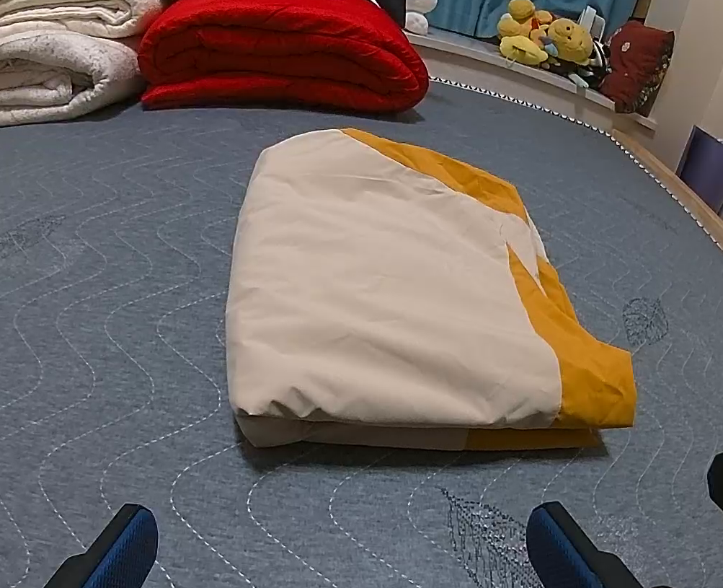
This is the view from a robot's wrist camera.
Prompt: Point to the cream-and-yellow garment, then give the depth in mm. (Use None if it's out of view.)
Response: (403,295), 322 mm

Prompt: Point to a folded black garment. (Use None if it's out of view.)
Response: None

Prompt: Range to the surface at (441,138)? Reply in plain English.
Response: It's 828 mm away.

